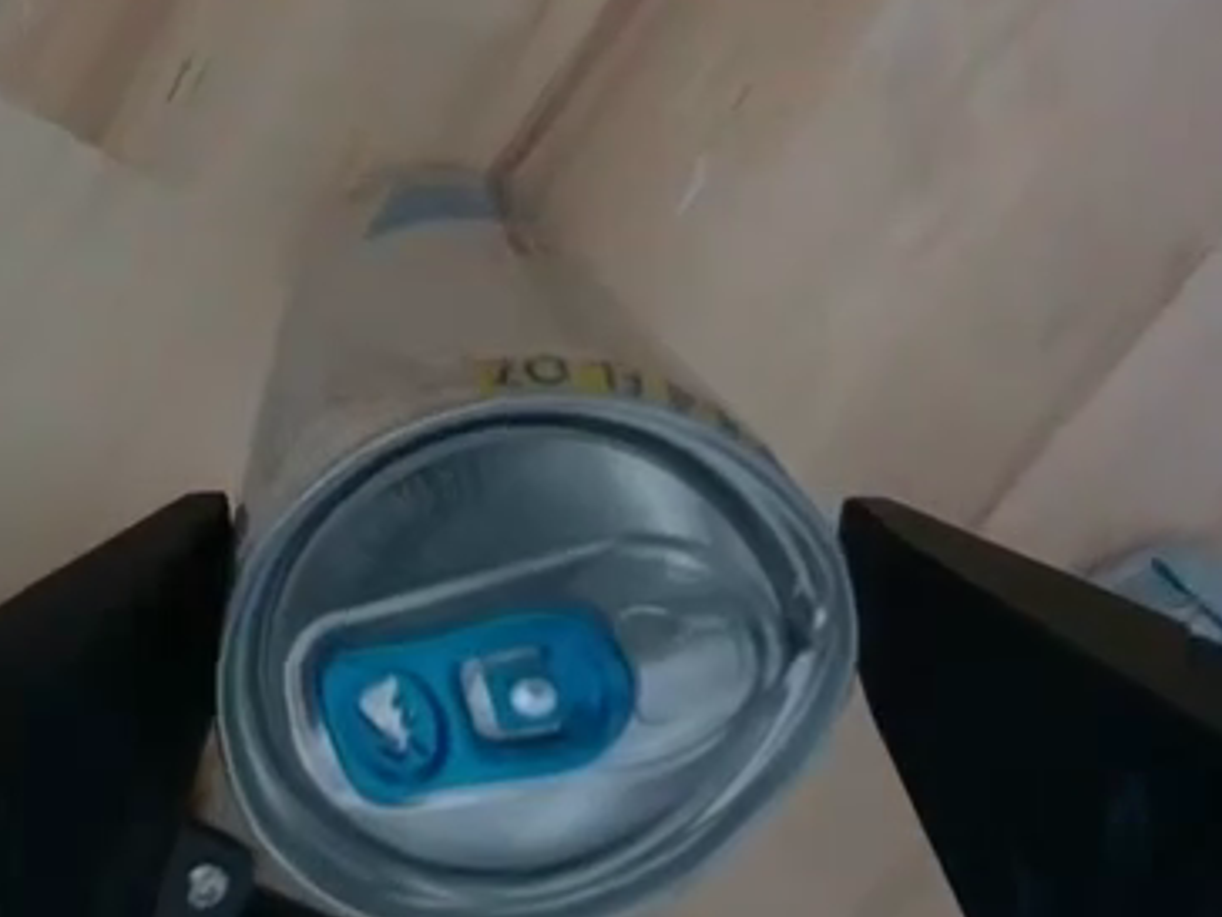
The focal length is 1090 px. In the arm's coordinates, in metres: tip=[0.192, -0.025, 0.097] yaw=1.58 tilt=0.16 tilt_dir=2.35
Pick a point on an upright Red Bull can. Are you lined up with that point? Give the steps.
Upright Red Bull can: at (522, 707)
Where the gripper would land: (561, 552)
Offset right in the image ≈ -0.009 m
Offset up in the image ≈ 0.000 m
Image right, in the arm's axes = (cos(yaw), sin(yaw)) = (cos(1.58), sin(1.58)) = (-0.009, 1.000)
Image up, in the arm's axes = (-sin(yaw), cos(yaw)) = (-1.000, -0.009)
Move = offset right × image right + offset up × image up = -0.009 × (-0.009, 1.000) + 0.000 × (-1.000, -0.009) = (0.000, -0.009) m
Target = tip + move = (0.192, -0.025) + (0.000, -0.009) = (0.192, -0.034) m
Length of the move = √(0.000² + (-0.009)²) = 0.009 m
Lined up (within 0.02 m)? 0.009 < 0.02, so yes
